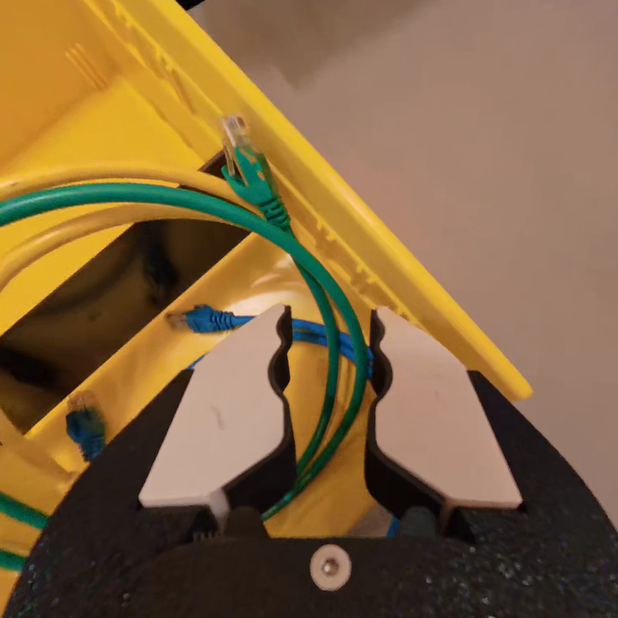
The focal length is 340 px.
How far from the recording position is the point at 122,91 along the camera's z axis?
0.743ft

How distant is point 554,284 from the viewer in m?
0.204

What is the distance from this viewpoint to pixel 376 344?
115mm

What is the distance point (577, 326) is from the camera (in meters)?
0.200

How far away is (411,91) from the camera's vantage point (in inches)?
8.83

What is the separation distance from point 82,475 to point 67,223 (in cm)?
8.5

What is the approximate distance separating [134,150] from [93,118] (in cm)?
3.1

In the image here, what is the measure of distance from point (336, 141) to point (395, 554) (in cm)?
22.6

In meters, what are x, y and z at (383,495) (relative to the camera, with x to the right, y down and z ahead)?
(0.017, 0.042, 0.070)

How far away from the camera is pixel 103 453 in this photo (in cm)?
7.1

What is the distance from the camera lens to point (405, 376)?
3.43 inches

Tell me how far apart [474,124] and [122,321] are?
0.241 metres

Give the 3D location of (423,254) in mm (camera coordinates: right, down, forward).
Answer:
(74, -33, 211)

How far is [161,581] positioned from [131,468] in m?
0.026

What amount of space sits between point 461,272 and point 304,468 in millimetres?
153

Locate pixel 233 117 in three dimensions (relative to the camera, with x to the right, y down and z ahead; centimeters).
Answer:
(-2.4, -6.2, 11.9)

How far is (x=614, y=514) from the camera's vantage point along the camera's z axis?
18.4 centimetres

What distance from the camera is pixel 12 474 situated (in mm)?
176
